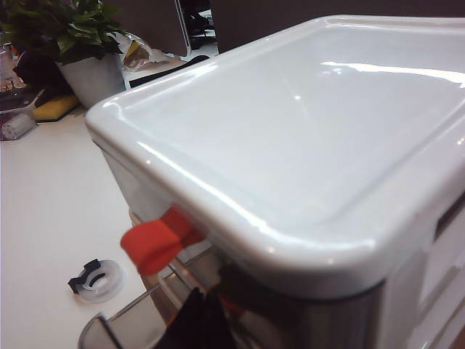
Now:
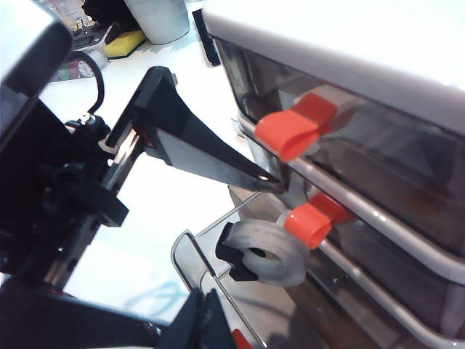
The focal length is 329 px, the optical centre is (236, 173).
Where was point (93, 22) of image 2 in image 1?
[24, 84]
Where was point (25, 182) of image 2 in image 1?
out of view
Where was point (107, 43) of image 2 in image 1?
[37, 106]
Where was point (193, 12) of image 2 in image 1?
[130, 81]
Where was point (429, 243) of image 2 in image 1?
out of view
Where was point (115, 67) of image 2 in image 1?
[42, 130]
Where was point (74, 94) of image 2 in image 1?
out of view
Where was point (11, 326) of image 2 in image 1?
out of view
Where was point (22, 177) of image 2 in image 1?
out of view
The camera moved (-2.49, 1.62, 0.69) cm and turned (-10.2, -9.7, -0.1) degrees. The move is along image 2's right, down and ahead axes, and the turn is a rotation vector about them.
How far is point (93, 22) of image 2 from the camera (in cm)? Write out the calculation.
Match in image 1: (24, 84)
Lens distortion: small
Corrected for the turn = (24, 84) rotated by (10.2, 9.7, 0.1) degrees = (86, 28)
Shift in x = 86 - 93 = -7 px, too small to triangulate
Depth by eye ≈ 103.6 cm
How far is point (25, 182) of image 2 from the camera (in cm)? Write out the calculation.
Match in image 1: out of view, so can't triangulate
Depth by eye ≈ 14.9 cm
